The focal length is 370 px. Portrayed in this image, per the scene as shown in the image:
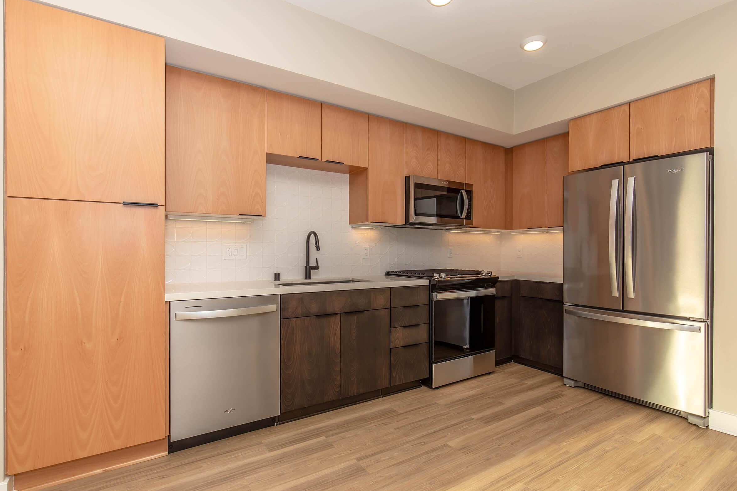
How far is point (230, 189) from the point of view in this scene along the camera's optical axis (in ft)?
8.15

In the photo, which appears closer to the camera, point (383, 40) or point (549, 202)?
point (383, 40)

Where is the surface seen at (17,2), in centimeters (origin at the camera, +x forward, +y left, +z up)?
(173, 161, 111)

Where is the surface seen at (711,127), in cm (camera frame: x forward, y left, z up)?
(247, -226, 78)

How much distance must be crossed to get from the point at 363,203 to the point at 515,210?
1.96 m

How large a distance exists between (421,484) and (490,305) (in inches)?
79.1

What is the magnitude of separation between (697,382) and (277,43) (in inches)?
137

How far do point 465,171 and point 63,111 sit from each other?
10.3ft

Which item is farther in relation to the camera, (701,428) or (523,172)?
(523,172)

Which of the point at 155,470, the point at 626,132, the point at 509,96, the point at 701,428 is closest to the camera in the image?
the point at 155,470

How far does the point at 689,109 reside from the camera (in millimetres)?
2558

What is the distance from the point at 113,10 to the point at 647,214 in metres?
3.48

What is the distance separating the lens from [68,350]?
1.81m

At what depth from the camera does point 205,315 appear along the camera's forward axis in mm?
2133

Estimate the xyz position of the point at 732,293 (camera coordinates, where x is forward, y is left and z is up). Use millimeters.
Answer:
(2368, -2309, -302)

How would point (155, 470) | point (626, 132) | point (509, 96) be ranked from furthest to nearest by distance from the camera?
1. point (509, 96)
2. point (626, 132)
3. point (155, 470)

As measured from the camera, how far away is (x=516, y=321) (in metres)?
3.78

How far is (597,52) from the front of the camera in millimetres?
2959

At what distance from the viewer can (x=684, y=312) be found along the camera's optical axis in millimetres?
2492

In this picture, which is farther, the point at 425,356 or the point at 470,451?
the point at 425,356

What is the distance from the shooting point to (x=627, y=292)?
274 cm

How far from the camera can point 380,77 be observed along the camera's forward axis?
2769 mm

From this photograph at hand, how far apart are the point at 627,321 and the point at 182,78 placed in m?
3.49
